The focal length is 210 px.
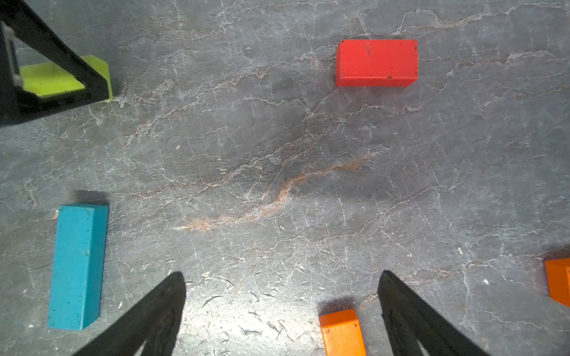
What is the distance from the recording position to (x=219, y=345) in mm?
174

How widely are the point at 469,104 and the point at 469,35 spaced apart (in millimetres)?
56

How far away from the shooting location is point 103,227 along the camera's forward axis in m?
0.172

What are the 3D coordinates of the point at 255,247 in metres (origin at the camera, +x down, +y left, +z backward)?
(0.054, 0.025, -0.175)

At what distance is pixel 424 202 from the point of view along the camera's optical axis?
173mm

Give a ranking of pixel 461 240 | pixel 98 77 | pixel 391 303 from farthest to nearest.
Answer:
pixel 461 240, pixel 98 77, pixel 391 303

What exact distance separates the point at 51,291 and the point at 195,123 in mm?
168

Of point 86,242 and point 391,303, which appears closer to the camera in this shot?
point 391,303

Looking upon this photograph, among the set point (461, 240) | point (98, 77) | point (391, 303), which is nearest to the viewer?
point (391, 303)

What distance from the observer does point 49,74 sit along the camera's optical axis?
0.506 feet

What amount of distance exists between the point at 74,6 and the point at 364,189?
30.3 centimetres

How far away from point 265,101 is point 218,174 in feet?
0.235

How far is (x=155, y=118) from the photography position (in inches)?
7.00

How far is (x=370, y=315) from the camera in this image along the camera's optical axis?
0.173 meters

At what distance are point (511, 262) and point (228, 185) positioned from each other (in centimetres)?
24.0

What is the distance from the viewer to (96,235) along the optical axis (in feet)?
0.548

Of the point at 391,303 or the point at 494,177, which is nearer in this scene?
the point at 391,303

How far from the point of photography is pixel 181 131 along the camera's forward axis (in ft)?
0.582

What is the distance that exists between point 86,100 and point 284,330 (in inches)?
9.02

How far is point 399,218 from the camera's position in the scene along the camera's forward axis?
173mm

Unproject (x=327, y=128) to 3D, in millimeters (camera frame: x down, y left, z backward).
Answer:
(-40, -37, -176)

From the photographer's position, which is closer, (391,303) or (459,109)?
(391,303)

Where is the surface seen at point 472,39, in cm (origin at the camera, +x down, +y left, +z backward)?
(-11.1, -16.1, -17.5)
